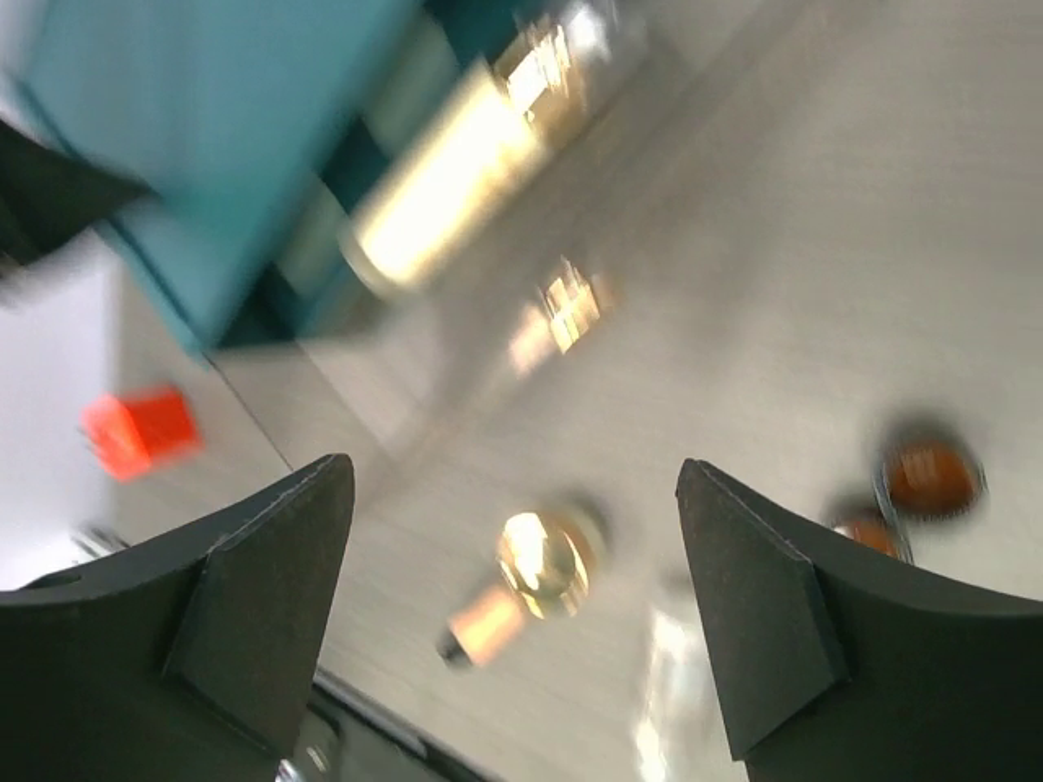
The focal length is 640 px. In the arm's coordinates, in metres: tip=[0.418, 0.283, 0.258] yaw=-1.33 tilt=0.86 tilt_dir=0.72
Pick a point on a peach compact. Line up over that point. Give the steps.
Peach compact: pixel (546, 562)
Where the gripper would land: (719, 372)
Error right in the image ≈ -0.083 m
Error up in the image ≈ -0.113 m
Image right, in the arm's axes = (cos(yaw), sin(yaw)) = (cos(-1.33), sin(-1.33)) = (0.238, -0.971)
Image up, in the arm's axes = (-sin(yaw), cos(yaw)) = (0.971, 0.238)
Move = error right × image right + error up × image up = -0.083 × (0.238, -0.971) + (-0.113) × (0.971, 0.238) = (-0.129, 0.054) m
Goal = tip + move = (0.418, 0.283) + (-0.129, 0.054) = (0.289, 0.337) m
Distance to move = √((-0.129)² + 0.054²) = 0.140 m
Lined up to begin with (within 0.02 m)? 0.140 ≥ 0.02, so no
